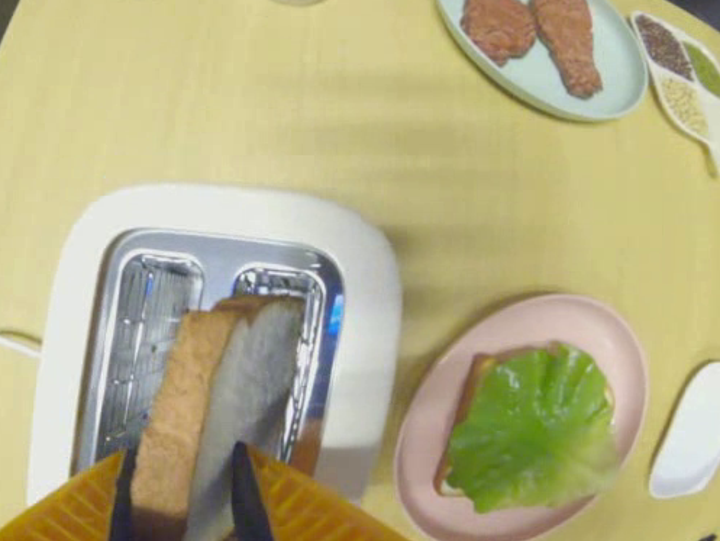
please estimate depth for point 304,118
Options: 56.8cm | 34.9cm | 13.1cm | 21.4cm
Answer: 34.9cm
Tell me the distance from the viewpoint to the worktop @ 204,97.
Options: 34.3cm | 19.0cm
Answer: 34.3cm
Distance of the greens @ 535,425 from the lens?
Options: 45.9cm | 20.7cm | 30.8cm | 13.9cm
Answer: 30.8cm
